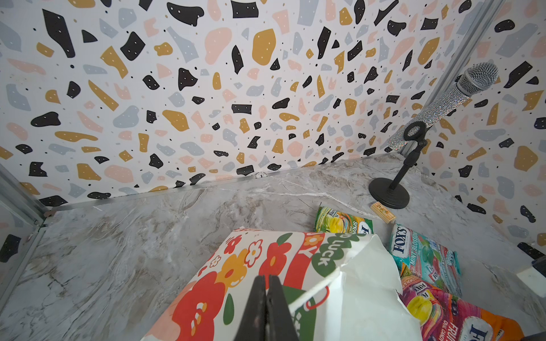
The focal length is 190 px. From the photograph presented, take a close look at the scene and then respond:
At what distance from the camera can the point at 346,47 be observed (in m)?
0.477

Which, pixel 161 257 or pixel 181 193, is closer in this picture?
pixel 161 257

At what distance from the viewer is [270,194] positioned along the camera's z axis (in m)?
0.559

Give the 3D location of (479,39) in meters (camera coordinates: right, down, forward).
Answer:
(0.603, -0.379, 0.550)

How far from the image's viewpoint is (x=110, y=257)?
401 millimetres

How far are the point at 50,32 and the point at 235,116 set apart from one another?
33.0 centimetres

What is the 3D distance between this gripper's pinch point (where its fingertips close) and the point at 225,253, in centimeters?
18.5

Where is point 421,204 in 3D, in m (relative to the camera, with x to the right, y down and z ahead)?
(0.461, 0.067, 0.577)

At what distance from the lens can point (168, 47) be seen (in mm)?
367

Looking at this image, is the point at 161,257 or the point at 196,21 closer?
the point at 196,21

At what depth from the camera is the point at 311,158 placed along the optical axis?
2.248ft

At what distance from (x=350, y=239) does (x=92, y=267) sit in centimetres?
49.6

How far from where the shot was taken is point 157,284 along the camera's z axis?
372 millimetres

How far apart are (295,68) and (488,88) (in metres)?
0.377

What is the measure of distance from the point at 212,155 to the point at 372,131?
0.565m

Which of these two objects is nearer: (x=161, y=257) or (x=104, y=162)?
(x=161, y=257)

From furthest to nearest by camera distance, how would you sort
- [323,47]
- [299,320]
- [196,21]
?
1. [323,47]
2. [196,21]
3. [299,320]

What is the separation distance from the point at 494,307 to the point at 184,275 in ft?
2.101

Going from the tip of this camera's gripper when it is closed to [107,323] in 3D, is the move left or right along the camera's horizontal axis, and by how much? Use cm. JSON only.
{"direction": "left", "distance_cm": 27.6}

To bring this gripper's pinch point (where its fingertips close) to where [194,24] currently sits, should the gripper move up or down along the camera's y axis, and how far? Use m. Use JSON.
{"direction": "up", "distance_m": 0.325}

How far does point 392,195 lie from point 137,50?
2.296 feet

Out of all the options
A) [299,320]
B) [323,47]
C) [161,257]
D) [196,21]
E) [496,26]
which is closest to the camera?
[299,320]

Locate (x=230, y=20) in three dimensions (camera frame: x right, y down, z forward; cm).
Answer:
(-7.7, -29.3, 37.2)

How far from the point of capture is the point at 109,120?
40.9cm

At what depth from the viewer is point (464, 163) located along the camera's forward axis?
62.8cm

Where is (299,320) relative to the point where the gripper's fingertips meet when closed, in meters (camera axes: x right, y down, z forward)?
(0.018, 0.026, 0.018)

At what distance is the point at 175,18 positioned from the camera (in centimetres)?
34.6
